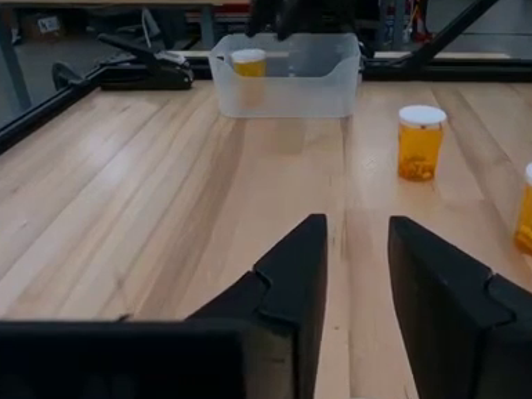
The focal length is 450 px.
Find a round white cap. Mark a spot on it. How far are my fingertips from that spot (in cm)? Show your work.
Where the fingertips would meet: pixel (366, 241), depth ≈ 11.0 cm
Round white cap: pixel (419, 116), depth ≈ 43.2 cm
Ahead = object depth - fingertip depth = 43.2 - 11.0 = 32.2 cm
Right of the fingertips ≈ 8.1 cm
Down from the fingertips ≈ -6.4 cm
Total distance = √(ahead² + right² + down²) = √(32.2² + 8.1² + (-6.4)²) = 33.8 cm
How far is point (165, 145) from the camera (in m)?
0.527
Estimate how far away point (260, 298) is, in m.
0.066
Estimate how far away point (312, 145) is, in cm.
52.9
